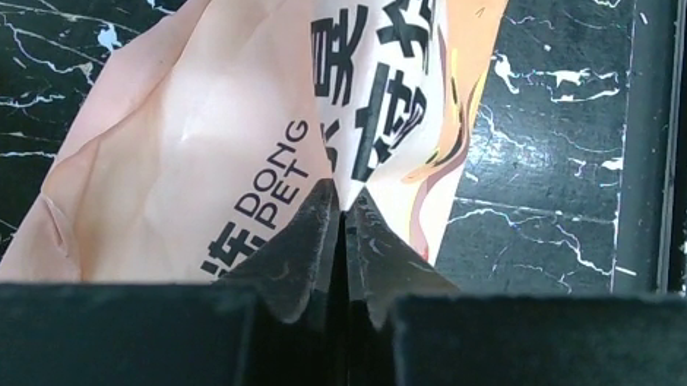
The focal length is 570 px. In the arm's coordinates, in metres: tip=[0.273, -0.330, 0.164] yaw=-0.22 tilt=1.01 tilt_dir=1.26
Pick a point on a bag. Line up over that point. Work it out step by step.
Bag: pixel (332, 57)
Going straight down, the gripper lands at: (299, 197)
Error right in the picture ≈ -0.006 m, after correcting for the viewing angle (in raw pixels, the point is right of the landing spot)
Error up in the picture ≈ 0.030 m
Picture right, in the arm's axes = (cos(yaw), sin(yaw)) = (cos(-0.22), sin(-0.22)) = (0.976, -0.218)
Picture up, in the arm's axes = (-sin(yaw), cos(yaw)) = (0.218, 0.976)
Move = error right · picture right + error up · picture up = -0.006 · (0.976, -0.218) + 0.030 · (0.218, 0.976) = (0.001, 0.031) m
Goal = tip + move = (0.273, -0.330) + (0.001, 0.031) = (0.274, -0.299) m
Distance to move = √(0.001² + 0.031²) = 0.031 m
Already lined up (within 0.02 m)? 0.031 ≥ 0.02, so no
